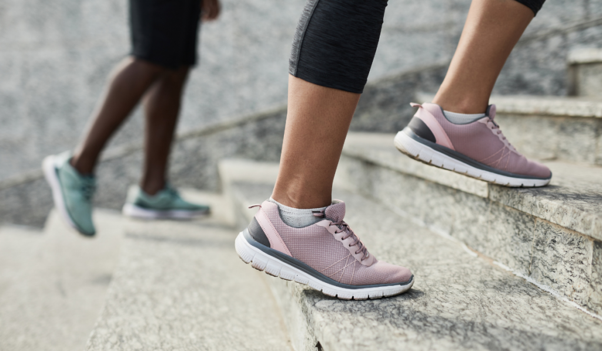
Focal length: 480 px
| camera-to-ankle sock at <297, 216> distance (inches) | 27.7 |
| farther of the teal sneaker at <161, 205> and the pink and grey sneaker at <320, 255> | teal sneaker |
| point <166, 110> depth value (inches) | 59.0 |
